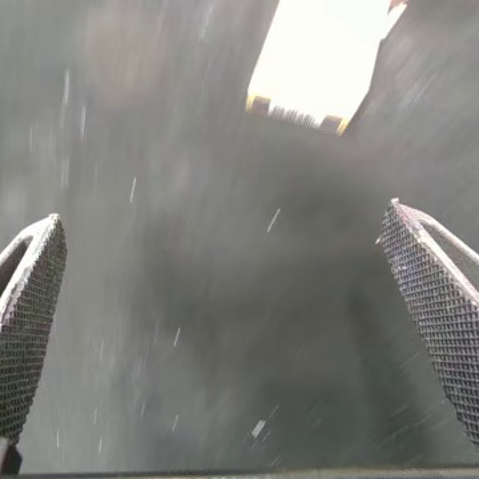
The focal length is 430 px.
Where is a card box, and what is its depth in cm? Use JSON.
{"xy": [317, 60], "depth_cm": 25.2}
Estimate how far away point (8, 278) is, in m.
0.10
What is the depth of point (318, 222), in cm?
22.4
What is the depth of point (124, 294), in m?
0.21
